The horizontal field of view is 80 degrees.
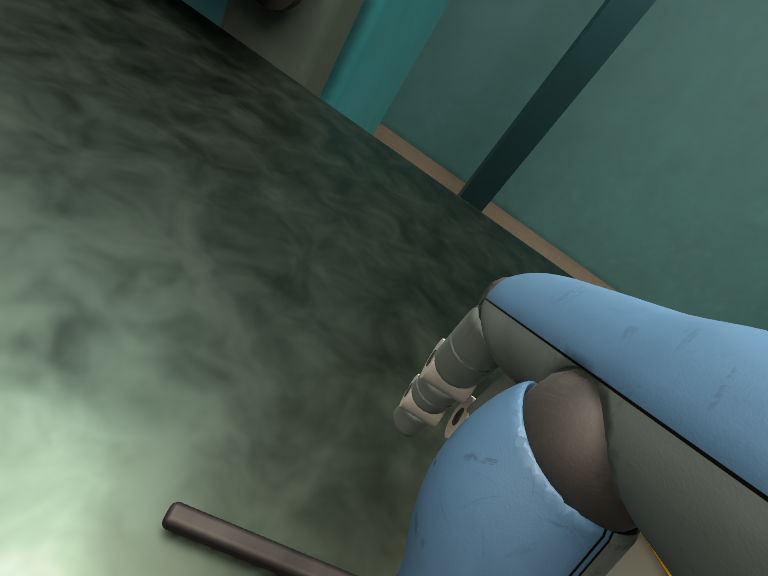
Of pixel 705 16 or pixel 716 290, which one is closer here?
pixel 705 16

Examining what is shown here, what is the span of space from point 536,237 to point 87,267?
3.38 meters

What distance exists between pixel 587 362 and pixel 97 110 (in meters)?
0.53

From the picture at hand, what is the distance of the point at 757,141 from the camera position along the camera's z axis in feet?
9.12

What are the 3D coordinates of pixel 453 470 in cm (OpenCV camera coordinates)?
(1.8, 4.7, 11.8)

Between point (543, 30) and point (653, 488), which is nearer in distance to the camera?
point (653, 488)

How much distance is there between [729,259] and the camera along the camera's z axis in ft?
10.41

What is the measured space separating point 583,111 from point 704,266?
4.683 ft

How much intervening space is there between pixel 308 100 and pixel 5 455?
2.145ft

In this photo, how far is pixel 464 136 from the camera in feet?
10.62

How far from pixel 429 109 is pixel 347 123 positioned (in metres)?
2.65

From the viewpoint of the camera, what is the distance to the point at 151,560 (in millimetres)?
239

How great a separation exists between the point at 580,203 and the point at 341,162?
3006 millimetres

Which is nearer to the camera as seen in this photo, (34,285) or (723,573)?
(723,573)

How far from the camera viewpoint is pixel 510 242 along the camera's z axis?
0.79 meters

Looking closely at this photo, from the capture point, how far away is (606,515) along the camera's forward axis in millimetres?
100

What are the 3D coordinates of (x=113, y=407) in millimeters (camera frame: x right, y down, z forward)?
(-166, 73, 280)

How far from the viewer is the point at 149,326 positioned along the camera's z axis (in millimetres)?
329

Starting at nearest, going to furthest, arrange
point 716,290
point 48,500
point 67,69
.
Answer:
point 48,500
point 67,69
point 716,290

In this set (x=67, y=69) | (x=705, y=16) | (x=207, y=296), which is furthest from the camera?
(x=705, y=16)

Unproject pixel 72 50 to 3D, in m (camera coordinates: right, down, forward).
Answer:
(-0.348, -0.265, 0.509)

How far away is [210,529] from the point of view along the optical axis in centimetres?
24.8

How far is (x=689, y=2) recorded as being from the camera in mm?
2538
